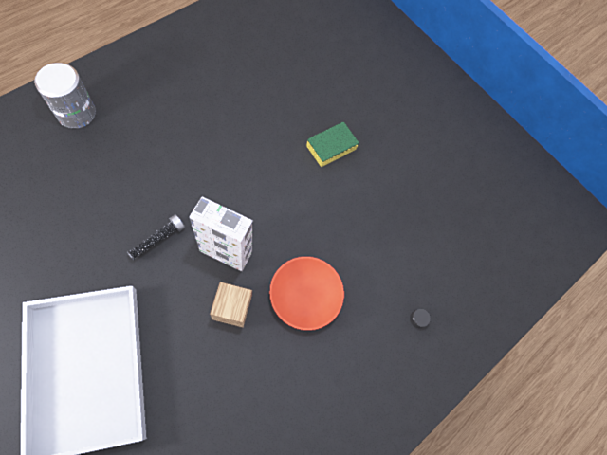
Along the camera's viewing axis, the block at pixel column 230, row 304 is 0.770 m out.
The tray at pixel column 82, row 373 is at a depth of 0.755 m.
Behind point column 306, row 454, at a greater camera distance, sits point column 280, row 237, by 0.129 m.
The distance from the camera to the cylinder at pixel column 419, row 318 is 0.837 m.
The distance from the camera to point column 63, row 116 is 0.871 m.
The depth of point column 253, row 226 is 0.885 m.
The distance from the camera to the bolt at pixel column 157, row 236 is 0.831 m.
